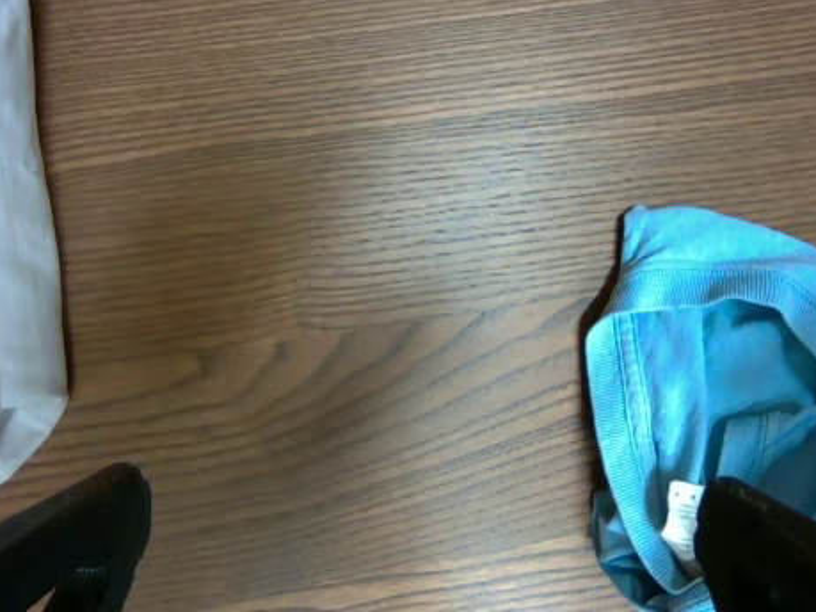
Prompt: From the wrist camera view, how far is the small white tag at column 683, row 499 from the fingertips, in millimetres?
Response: 197 mm.

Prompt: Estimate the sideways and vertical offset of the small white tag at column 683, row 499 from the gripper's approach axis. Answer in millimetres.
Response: 111 mm to the right, then 117 mm down.

